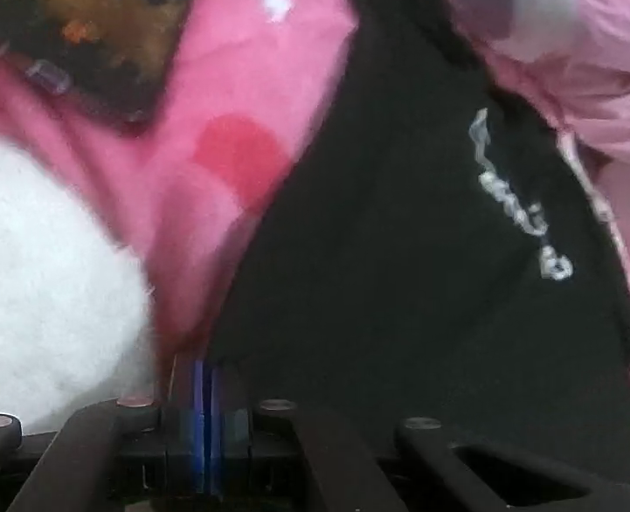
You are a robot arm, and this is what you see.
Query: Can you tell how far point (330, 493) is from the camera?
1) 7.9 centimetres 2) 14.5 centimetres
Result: 1) 7.9 centimetres
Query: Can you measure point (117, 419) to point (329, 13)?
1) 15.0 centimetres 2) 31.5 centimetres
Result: 2) 31.5 centimetres
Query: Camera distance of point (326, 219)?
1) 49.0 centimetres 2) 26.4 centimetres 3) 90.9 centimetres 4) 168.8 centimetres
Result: 2) 26.4 centimetres
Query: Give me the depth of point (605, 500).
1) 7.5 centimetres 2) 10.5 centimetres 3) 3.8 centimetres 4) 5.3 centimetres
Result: 1) 7.5 centimetres
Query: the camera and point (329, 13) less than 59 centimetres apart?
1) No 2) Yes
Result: 2) Yes
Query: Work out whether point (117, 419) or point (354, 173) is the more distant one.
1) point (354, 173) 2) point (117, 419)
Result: 1) point (354, 173)
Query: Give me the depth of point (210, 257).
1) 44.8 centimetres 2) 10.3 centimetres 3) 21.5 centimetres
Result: 3) 21.5 centimetres
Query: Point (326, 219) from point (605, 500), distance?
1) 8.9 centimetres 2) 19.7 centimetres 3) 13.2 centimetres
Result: 2) 19.7 centimetres
